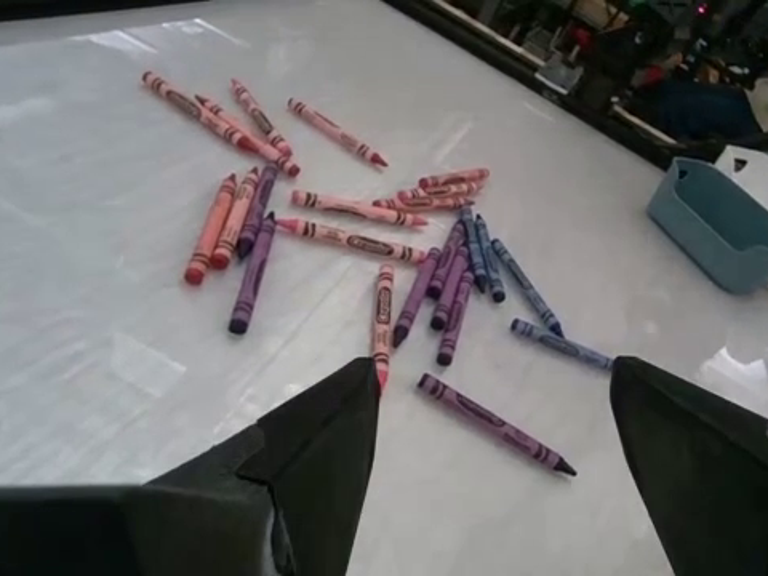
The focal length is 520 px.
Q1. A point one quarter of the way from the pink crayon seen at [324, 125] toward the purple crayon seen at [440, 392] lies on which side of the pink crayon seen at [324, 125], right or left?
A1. right

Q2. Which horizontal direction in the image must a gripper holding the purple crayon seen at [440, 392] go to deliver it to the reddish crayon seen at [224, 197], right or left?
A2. left

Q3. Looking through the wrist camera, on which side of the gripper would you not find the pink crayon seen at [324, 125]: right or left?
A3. right

